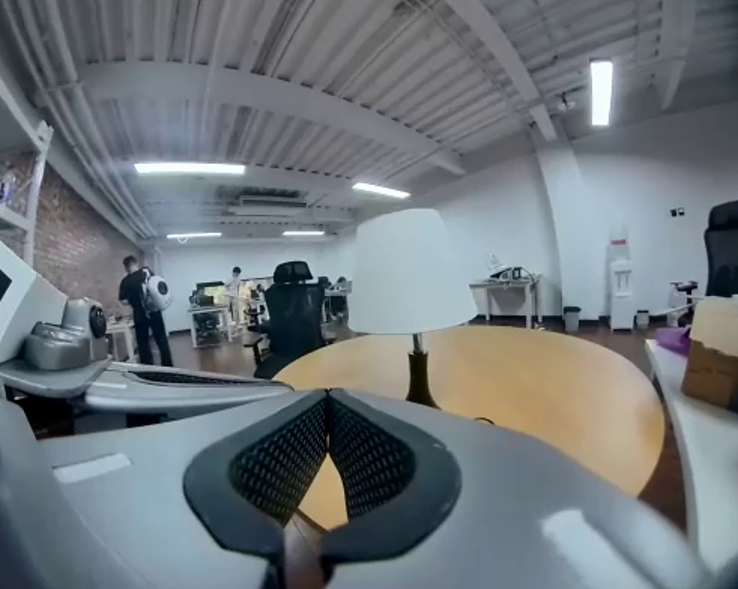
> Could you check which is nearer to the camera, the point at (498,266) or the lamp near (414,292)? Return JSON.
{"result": "lamp near (414,292)"}
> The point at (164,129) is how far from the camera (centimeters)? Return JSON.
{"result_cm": 153.9}
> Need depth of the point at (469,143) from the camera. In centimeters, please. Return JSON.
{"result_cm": 331.5}
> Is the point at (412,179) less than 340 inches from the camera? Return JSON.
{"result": true}
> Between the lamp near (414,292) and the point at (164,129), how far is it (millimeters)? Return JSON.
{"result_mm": 3233}
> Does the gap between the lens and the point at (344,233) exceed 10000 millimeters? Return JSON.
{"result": false}
